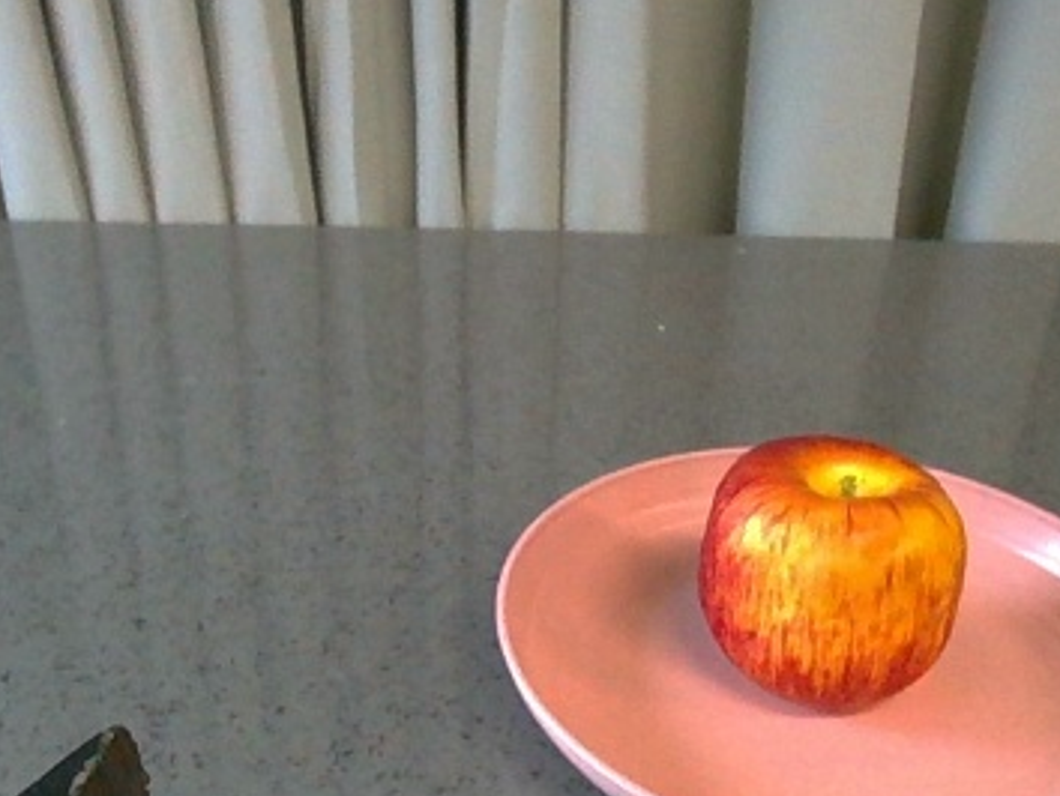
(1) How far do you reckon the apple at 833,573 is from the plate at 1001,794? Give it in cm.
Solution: 7.5
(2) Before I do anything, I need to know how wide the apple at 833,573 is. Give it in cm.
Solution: 6.7
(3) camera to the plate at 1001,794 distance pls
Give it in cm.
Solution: 30.9
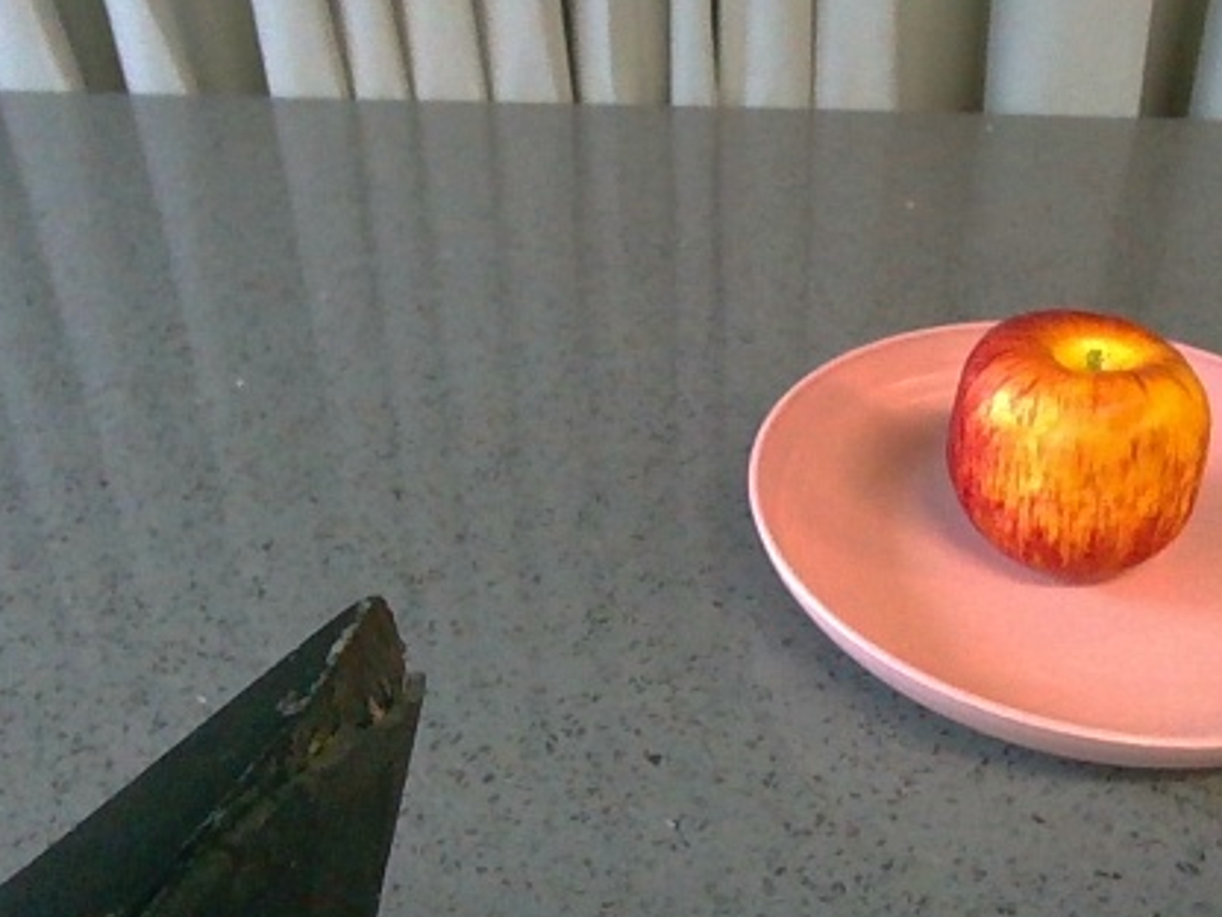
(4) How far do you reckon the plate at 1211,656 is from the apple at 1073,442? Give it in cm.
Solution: 7.0
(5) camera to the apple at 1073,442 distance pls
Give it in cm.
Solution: 30.1
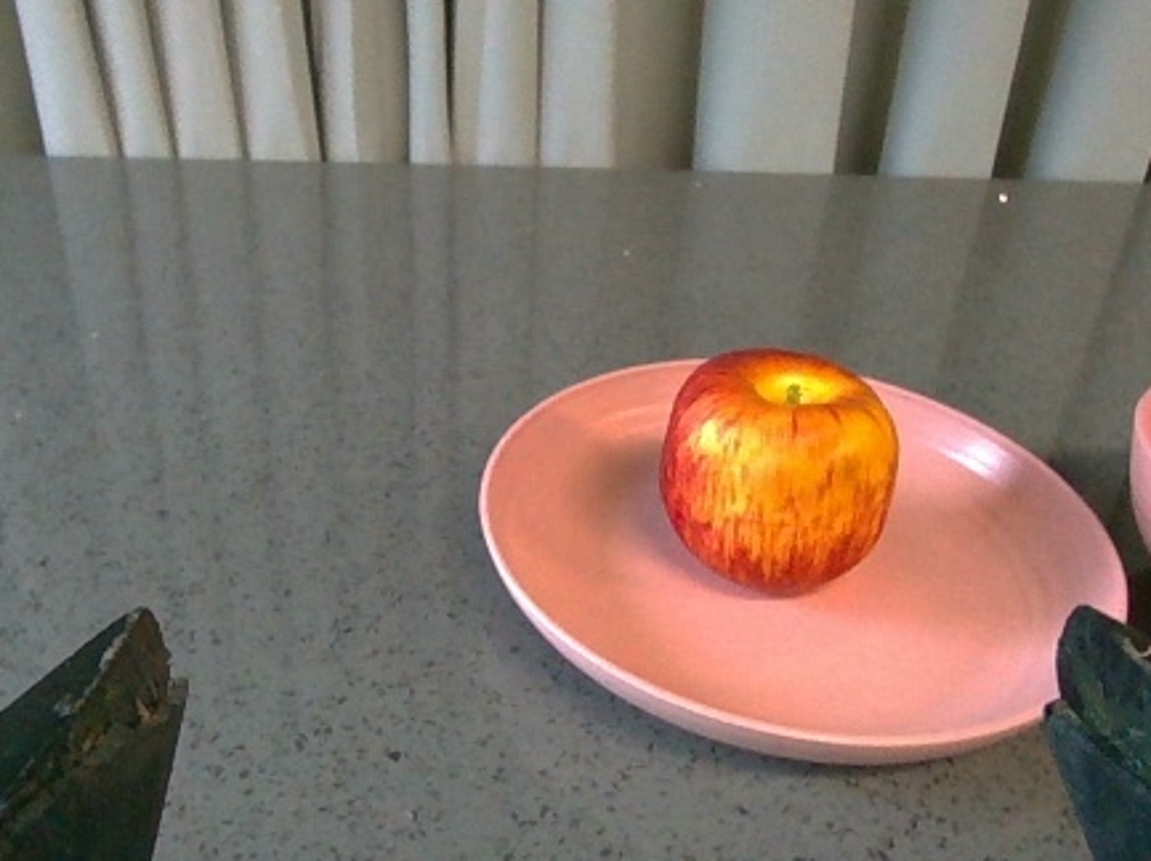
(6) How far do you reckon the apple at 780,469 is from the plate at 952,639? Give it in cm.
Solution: 7.8
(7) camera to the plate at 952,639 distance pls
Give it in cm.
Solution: 31.6
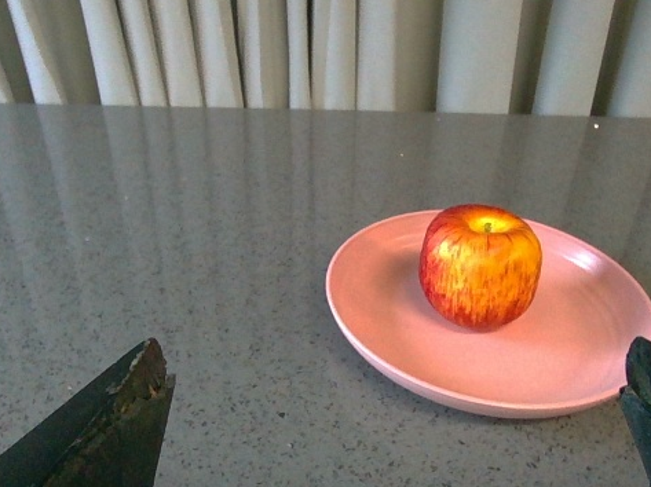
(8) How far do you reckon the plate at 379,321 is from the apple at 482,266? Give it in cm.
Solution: 7.6
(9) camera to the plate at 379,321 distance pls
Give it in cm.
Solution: 34.0
